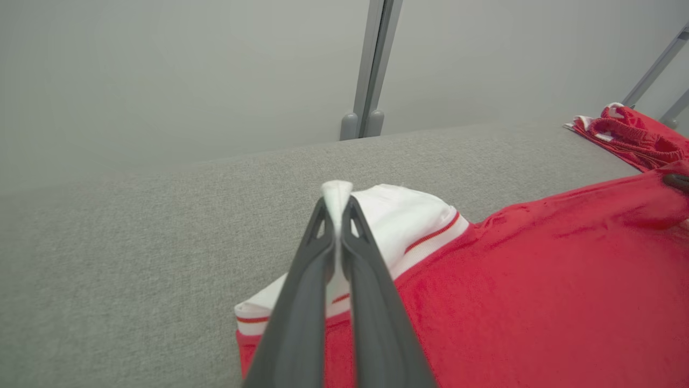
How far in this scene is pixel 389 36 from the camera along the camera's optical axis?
0.535 meters

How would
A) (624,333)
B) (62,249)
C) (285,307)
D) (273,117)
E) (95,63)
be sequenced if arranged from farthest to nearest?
(273,117) → (95,63) → (62,249) → (624,333) → (285,307)

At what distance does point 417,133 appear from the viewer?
36.8cm

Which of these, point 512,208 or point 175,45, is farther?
point 175,45

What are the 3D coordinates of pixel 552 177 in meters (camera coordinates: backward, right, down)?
(-0.303, 0.241, -0.010)

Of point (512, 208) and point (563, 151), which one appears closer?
point (512, 208)

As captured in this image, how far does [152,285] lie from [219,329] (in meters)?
0.060

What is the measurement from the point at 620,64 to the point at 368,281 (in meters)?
1.232

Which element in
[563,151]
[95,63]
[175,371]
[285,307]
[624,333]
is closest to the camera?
[285,307]

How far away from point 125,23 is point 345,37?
1.163 ft

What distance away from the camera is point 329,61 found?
0.525m

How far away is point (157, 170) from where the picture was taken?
0.269 metres

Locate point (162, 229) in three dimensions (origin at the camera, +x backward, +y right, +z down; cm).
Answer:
(-21.2, -14.8, 3.5)

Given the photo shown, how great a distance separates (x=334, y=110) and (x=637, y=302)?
55.1cm

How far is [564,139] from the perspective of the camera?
1.266 ft

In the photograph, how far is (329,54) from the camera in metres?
0.516

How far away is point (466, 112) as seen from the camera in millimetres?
761

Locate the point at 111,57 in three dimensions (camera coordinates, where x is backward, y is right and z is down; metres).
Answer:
(-0.402, -0.367, -0.203)

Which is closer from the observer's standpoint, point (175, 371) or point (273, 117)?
point (175, 371)

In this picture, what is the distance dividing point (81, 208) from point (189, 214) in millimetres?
99

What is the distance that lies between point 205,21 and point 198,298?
1.412 feet

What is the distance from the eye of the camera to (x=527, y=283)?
19.3 centimetres

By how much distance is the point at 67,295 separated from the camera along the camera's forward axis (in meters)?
0.166
